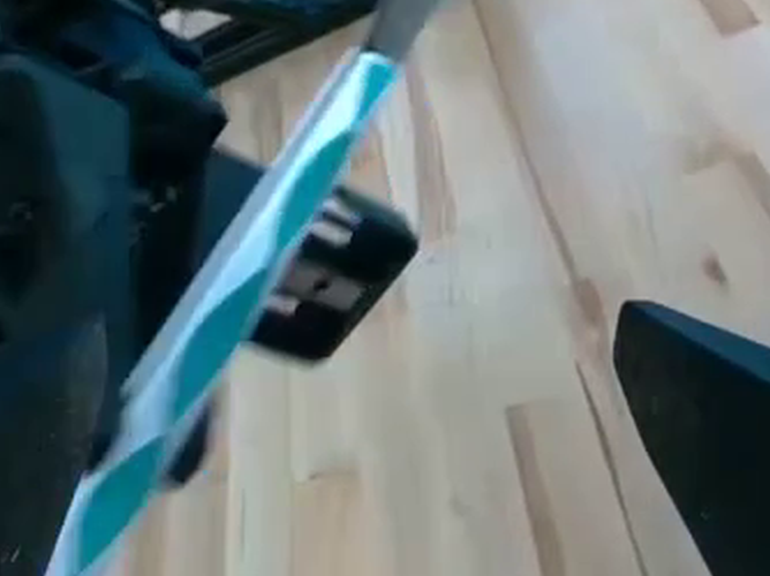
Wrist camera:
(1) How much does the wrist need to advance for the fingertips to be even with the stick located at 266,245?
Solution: 6mm
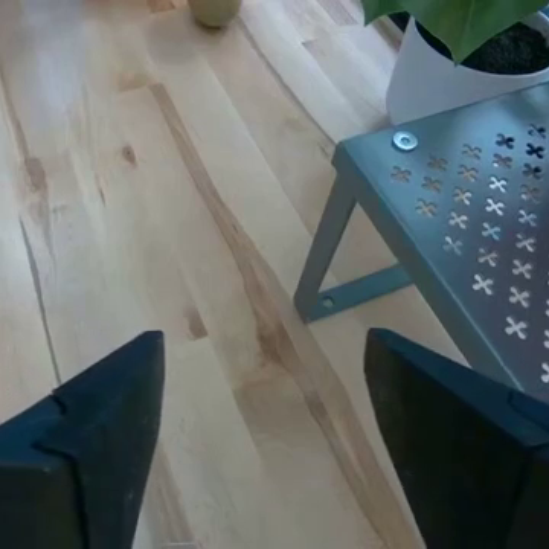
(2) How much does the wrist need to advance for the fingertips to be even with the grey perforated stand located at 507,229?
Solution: 66mm
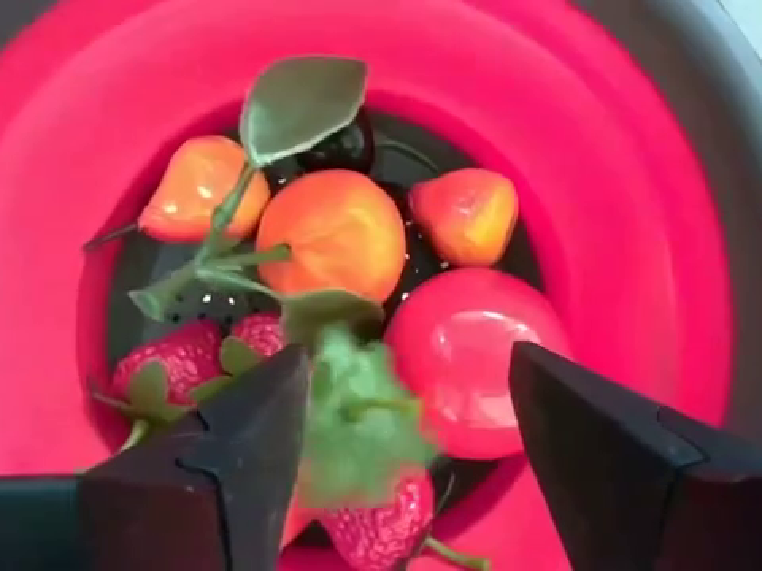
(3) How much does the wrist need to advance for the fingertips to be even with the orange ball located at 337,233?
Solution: 33mm
